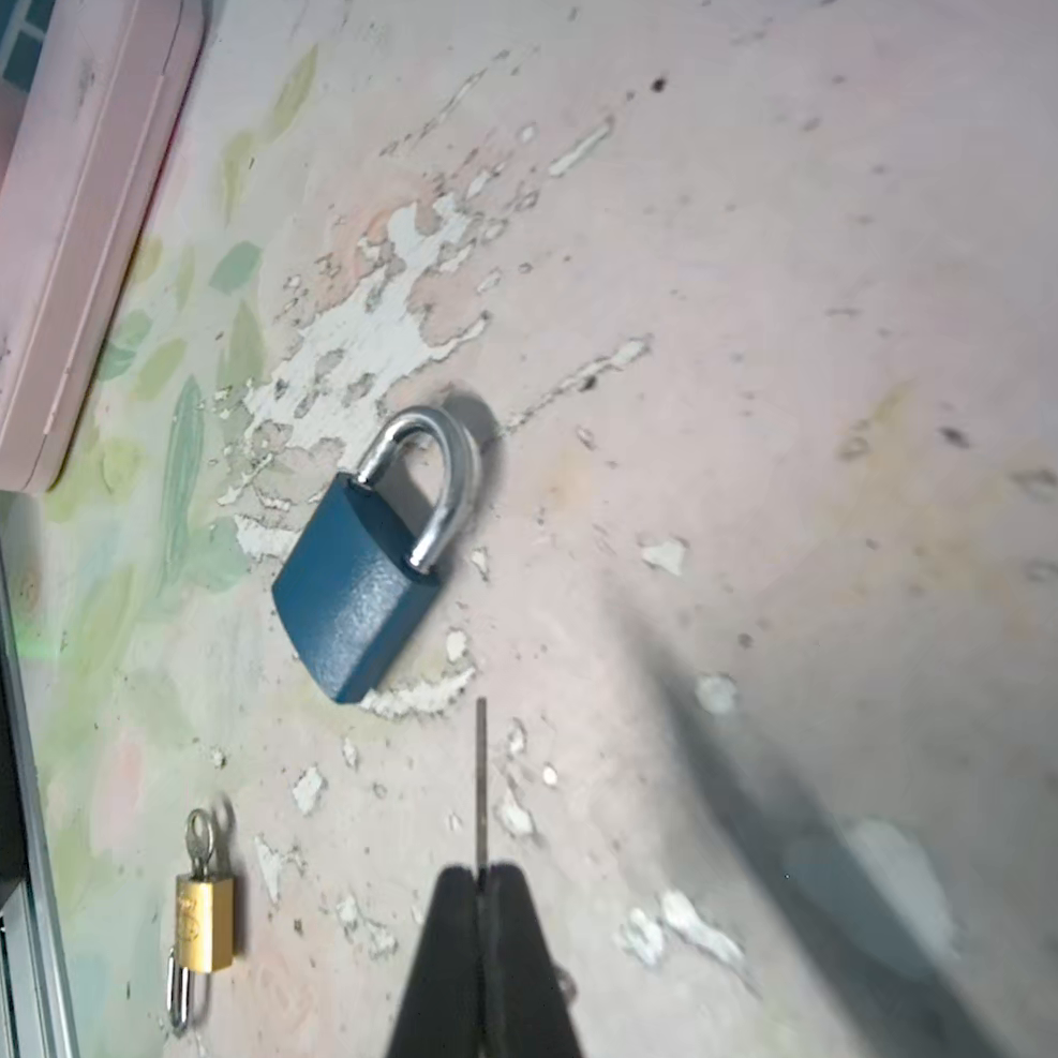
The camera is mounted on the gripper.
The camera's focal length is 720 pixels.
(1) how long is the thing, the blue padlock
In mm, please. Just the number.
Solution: 63
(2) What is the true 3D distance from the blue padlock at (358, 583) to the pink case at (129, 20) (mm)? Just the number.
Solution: 222
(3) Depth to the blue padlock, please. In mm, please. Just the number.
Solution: 159
